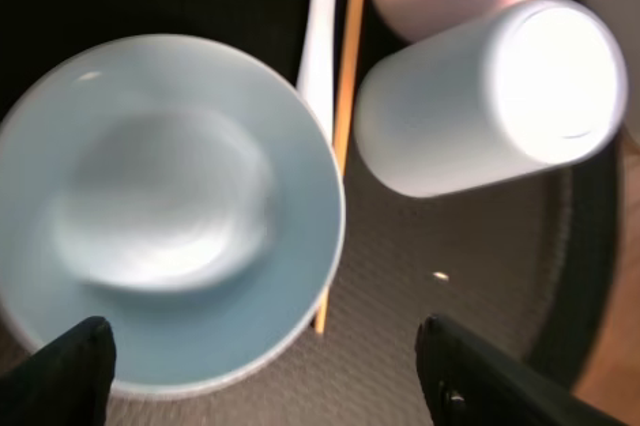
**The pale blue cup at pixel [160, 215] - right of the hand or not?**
No

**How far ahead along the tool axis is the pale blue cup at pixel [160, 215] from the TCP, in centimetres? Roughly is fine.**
9

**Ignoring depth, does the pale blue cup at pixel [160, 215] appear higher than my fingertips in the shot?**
Yes

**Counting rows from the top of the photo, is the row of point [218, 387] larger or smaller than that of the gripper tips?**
Larger

